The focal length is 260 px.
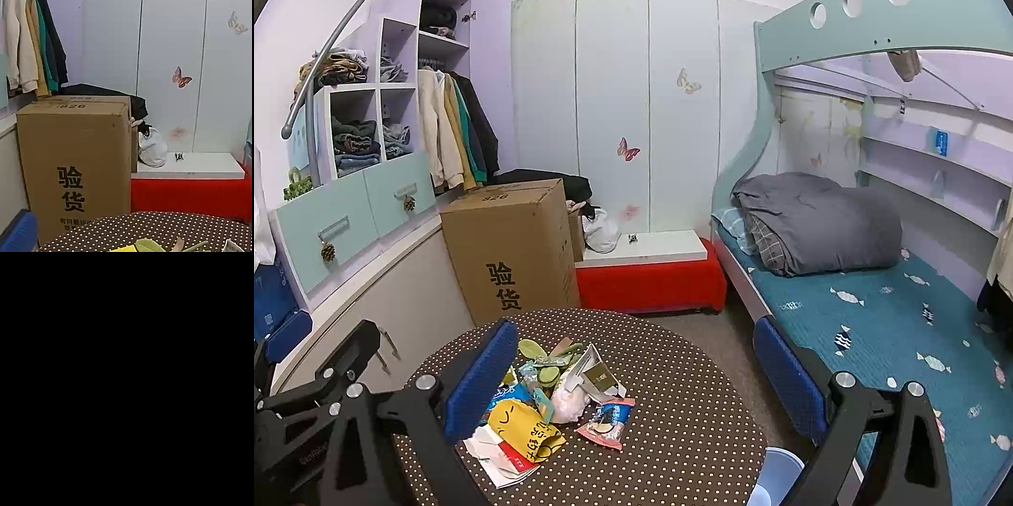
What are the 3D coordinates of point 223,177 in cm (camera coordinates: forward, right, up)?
(143.7, 56.6, -29.8)

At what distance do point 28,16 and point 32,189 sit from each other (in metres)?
0.800

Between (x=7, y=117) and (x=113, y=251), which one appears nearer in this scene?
(x=113, y=251)

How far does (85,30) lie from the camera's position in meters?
1.561

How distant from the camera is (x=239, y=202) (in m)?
1.420

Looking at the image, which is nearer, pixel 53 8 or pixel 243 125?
pixel 53 8

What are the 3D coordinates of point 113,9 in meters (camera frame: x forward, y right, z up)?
(1.514, -0.086, 0.725)

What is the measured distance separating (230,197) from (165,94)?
75.3 centimetres

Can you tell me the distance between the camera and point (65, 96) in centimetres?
128.9

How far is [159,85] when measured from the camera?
1.634 meters

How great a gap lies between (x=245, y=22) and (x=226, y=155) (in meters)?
0.901

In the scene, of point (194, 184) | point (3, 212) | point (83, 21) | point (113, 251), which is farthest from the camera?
point (83, 21)

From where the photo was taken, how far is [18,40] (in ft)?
3.514

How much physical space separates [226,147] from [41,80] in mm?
1260

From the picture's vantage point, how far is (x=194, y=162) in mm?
1582

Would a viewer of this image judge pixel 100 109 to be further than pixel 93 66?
No

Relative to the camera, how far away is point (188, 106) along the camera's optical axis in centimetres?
165.5

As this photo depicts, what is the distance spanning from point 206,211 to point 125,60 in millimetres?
1044

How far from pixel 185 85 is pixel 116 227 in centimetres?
125.4

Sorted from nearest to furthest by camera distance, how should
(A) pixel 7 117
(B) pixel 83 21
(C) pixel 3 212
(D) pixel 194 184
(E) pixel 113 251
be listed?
(E) pixel 113 251
(C) pixel 3 212
(A) pixel 7 117
(D) pixel 194 184
(B) pixel 83 21

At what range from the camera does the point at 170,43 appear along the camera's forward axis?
1.552m

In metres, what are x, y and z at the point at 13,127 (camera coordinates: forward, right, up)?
(1.022, -0.468, -0.003)

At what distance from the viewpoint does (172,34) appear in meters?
1.534
